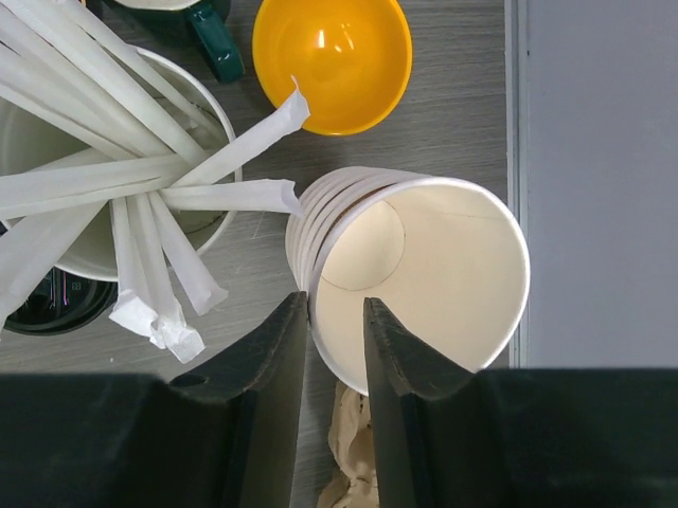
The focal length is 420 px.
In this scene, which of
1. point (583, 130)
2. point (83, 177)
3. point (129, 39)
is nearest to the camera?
point (83, 177)

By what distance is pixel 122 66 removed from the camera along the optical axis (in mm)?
178

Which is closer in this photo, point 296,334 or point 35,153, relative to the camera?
point 296,334

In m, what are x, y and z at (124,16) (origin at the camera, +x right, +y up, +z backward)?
(-0.157, 0.172, -0.297)

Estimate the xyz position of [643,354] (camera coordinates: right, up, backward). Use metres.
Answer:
(0.243, -0.080, -0.329)

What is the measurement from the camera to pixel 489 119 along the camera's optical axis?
0.380 meters

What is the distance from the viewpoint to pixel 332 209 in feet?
0.575

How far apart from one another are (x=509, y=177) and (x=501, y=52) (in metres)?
0.113

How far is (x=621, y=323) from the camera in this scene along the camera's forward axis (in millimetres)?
345

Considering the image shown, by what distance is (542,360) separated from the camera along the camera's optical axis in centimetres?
44.5

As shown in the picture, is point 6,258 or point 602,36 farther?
point 602,36

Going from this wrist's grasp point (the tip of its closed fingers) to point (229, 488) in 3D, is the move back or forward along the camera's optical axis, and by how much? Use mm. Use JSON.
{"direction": "back", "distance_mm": 94}

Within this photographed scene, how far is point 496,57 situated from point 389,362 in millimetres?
374

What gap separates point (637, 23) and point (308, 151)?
256 millimetres

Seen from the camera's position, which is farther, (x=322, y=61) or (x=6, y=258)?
(x=322, y=61)

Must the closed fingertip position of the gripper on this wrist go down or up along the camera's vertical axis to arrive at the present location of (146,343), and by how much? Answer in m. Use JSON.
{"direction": "down", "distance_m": 0.058}

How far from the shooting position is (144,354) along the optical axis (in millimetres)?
348

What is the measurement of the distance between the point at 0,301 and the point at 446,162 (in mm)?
332

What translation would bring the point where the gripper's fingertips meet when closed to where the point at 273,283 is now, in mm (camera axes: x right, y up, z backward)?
(-55, -8, -212)

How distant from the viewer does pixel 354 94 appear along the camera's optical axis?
32.0 cm

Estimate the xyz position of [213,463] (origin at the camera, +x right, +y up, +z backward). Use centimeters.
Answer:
(-1.5, -2.5, -4.8)

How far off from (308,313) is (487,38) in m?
0.338

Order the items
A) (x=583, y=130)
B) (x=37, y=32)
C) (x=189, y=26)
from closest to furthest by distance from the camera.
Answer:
(x=37, y=32), (x=189, y=26), (x=583, y=130)

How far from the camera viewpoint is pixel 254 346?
3.67 inches

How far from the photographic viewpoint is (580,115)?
0.351 metres

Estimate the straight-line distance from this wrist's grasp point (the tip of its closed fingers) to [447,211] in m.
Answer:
0.082

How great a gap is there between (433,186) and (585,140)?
0.256 m
